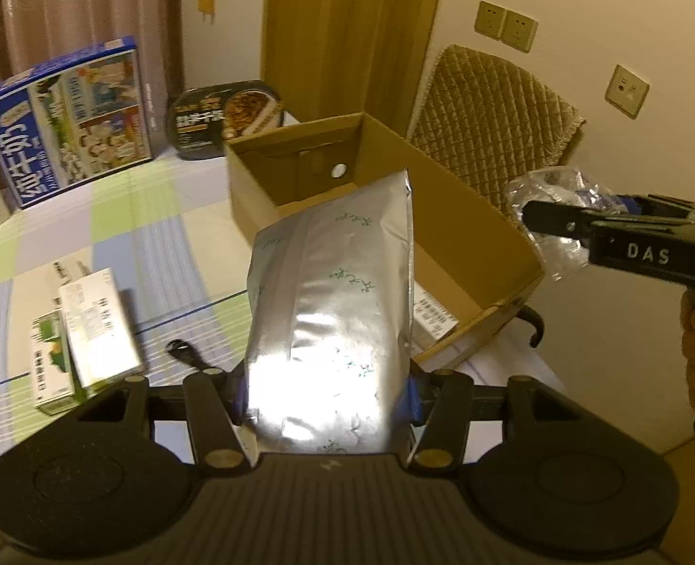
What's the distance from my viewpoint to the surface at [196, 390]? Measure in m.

about 0.085 m

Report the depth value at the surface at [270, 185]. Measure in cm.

about 47.5 cm

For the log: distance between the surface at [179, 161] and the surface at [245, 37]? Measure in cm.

about 36.4 cm

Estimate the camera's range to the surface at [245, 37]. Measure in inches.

about 25.8 in

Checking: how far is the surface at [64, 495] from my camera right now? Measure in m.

about 0.039 m

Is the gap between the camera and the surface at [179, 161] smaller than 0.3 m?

no

